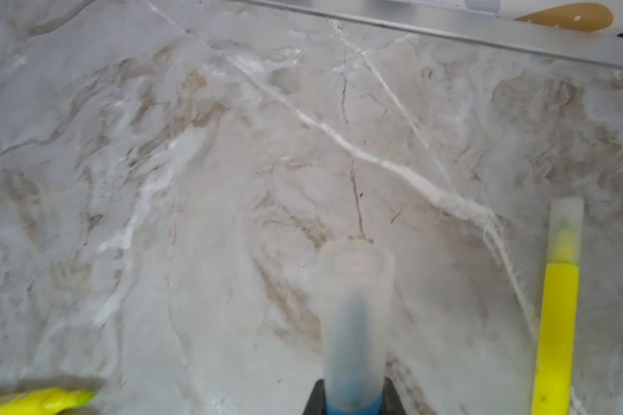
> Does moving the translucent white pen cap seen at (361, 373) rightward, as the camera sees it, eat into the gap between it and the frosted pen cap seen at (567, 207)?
Yes.
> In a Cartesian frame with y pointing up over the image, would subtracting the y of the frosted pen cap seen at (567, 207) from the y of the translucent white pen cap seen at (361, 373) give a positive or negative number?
Negative.
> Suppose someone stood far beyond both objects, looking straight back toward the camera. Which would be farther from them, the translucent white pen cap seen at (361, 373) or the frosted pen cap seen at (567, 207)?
The translucent white pen cap.
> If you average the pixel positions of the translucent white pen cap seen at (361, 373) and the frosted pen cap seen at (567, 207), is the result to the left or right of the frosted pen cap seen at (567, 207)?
Left.
